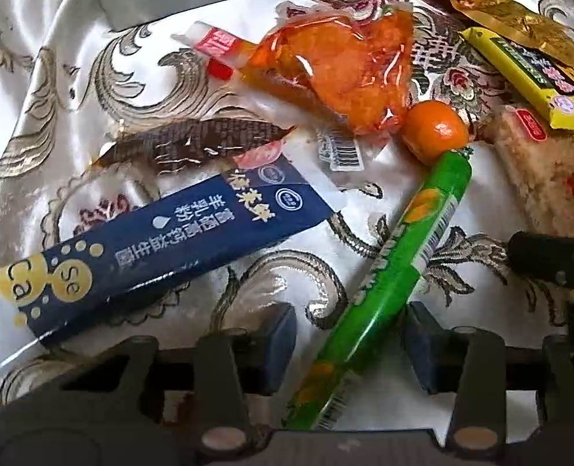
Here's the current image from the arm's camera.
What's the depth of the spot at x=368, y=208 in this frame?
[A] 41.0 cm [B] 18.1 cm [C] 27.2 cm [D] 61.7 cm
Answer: B
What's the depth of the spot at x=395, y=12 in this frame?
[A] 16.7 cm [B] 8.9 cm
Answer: A
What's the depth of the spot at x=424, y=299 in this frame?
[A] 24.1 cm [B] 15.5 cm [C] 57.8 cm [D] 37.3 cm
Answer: B
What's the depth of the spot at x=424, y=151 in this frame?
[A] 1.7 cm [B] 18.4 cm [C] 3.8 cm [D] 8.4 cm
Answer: B
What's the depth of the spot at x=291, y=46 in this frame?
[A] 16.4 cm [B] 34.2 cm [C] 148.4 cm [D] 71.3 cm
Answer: A
